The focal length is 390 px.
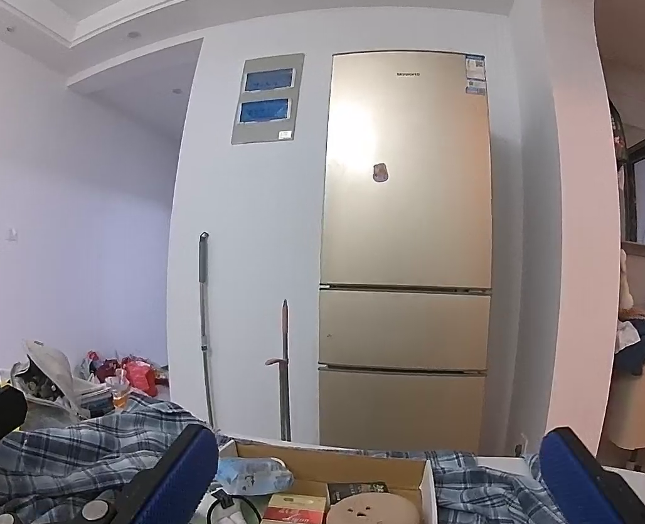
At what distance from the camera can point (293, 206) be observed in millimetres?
1775

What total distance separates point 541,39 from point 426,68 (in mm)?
572

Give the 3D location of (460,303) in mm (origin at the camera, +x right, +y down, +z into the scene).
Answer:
(408, 118, 1092)

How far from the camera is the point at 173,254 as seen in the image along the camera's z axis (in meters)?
1.909

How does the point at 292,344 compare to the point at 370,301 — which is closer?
the point at 370,301

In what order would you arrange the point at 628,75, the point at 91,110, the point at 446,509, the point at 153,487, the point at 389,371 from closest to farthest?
the point at 153,487
the point at 446,509
the point at 389,371
the point at 628,75
the point at 91,110

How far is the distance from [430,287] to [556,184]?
1.995ft

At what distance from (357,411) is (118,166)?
3066 mm

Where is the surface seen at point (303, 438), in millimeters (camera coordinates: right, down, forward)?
(-107, 827, 1688)

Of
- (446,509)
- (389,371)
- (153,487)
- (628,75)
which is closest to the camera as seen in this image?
(153,487)

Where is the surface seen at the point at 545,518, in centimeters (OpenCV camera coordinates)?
(18.8, 21.7, 23.6)

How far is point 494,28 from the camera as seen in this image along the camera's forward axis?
5.378 feet

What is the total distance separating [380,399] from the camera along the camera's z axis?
111.9 cm

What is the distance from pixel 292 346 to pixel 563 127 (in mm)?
1452

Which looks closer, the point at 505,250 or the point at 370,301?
the point at 370,301

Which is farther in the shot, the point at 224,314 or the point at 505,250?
the point at 224,314

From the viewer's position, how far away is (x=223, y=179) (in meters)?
1.871

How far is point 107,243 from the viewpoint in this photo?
301.0cm

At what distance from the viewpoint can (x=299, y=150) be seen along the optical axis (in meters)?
1.789

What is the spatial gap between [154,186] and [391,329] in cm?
320.8

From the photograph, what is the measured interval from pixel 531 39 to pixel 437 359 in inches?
56.15

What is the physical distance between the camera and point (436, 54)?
1.160 metres

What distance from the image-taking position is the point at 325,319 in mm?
1184
